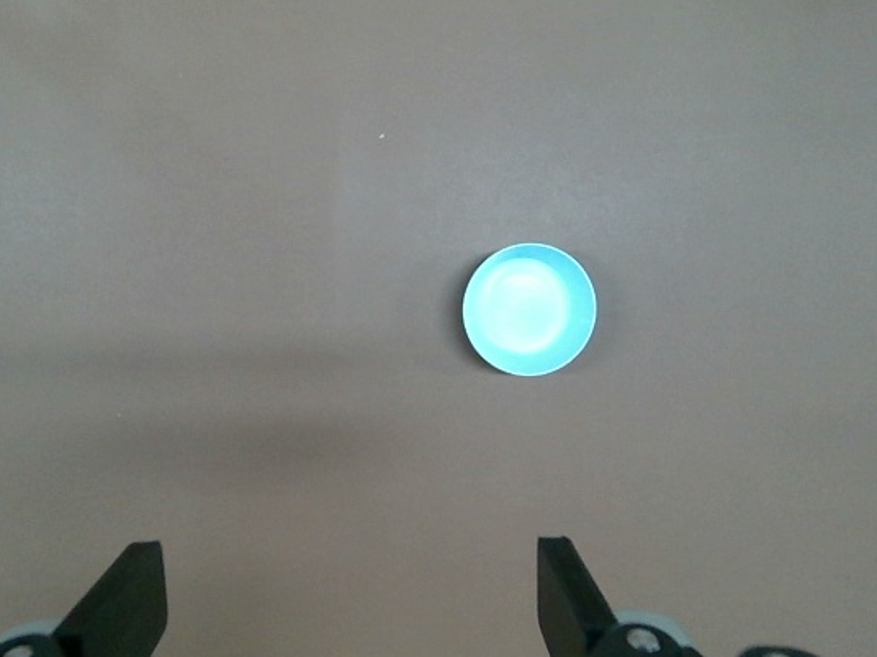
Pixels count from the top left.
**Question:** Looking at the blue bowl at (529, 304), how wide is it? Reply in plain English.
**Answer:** The true width of the blue bowl at (529, 304) is 123 mm.

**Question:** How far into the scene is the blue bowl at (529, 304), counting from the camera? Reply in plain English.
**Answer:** As far as I can tell, the blue bowl at (529, 304) is 611 mm from the camera.

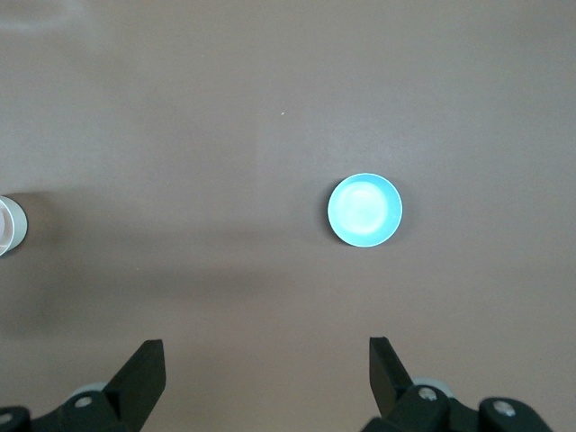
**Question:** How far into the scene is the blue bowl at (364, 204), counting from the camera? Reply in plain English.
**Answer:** As far as I can tell, the blue bowl at (364, 204) is 604 mm from the camera.

